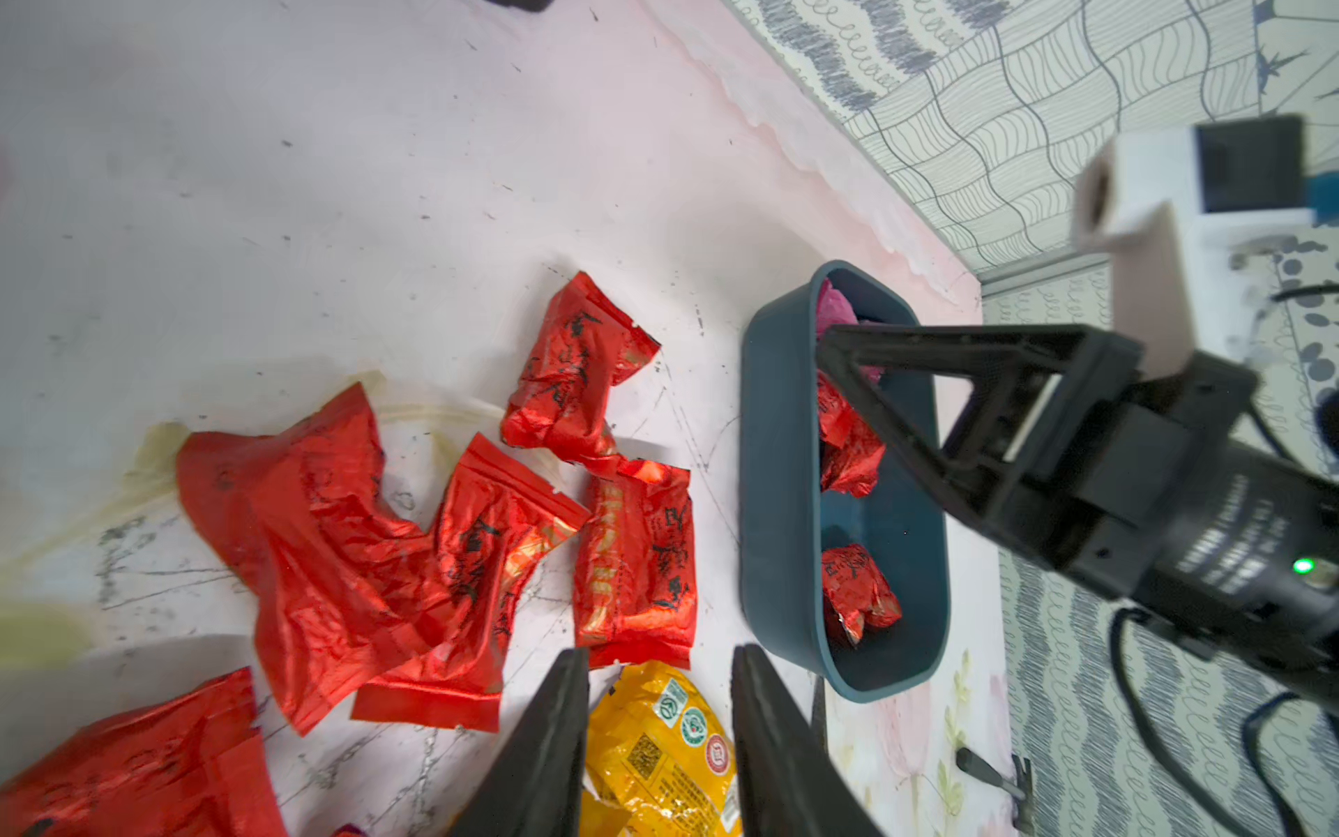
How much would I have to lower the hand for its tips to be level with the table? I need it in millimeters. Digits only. 134
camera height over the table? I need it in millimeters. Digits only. 215
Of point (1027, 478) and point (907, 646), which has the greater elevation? point (1027, 478)
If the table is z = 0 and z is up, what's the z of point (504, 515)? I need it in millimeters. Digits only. 28
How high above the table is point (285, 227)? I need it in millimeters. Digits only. 0
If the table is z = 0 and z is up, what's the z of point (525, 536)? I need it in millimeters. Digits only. 26
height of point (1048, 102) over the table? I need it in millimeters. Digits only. 135
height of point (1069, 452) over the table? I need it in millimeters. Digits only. 179
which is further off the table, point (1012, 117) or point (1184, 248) point (1184, 248)
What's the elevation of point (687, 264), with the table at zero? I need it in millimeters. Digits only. 0
